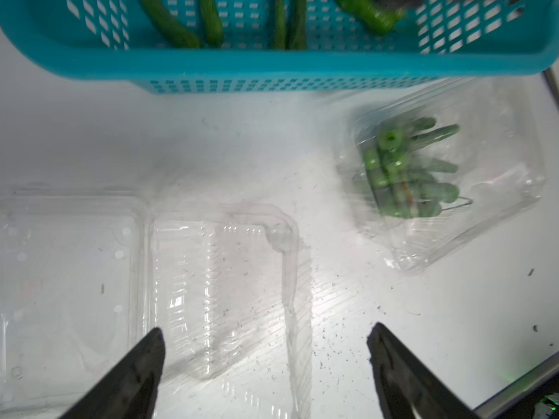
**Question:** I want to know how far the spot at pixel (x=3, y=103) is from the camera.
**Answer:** 17.0 cm.

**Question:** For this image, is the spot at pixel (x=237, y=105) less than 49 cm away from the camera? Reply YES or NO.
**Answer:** YES.

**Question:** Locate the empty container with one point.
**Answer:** (x=218, y=290)

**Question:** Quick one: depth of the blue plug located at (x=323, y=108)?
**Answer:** No blue plug visible.

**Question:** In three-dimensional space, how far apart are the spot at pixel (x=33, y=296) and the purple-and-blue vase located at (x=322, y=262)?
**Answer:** Not visible.

